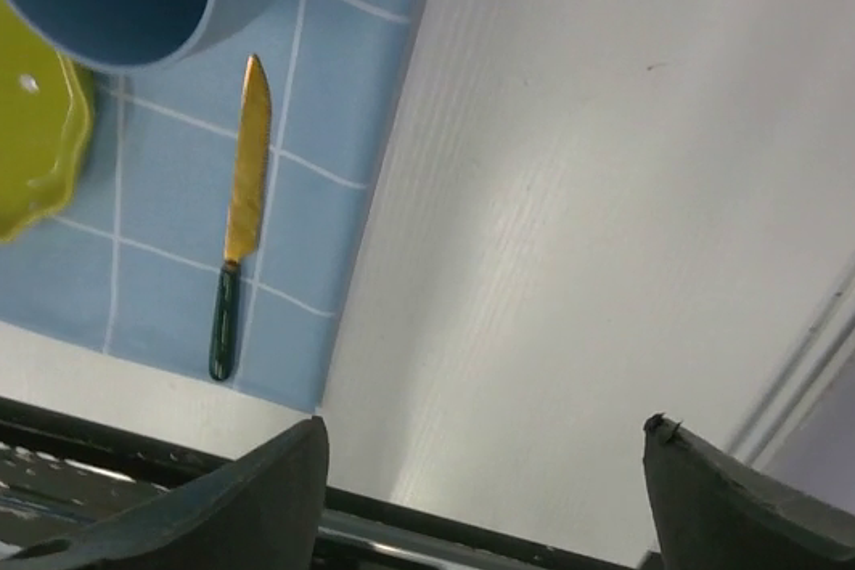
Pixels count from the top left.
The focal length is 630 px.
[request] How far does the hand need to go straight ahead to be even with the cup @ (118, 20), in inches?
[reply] About 6.3 inches along the axis.
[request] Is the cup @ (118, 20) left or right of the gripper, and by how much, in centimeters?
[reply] 13.6 centimeters to the left to line up with the cup @ (118, 20).
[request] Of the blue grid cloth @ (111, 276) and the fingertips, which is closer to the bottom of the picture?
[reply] The fingertips are closer to the bottom edge than the blue grid cloth @ (111, 276).
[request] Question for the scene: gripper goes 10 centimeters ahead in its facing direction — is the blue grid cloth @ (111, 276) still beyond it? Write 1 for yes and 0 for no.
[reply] 1
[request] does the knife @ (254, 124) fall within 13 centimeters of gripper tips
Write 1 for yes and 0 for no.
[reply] 0
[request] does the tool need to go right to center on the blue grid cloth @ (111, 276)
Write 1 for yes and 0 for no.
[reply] 0
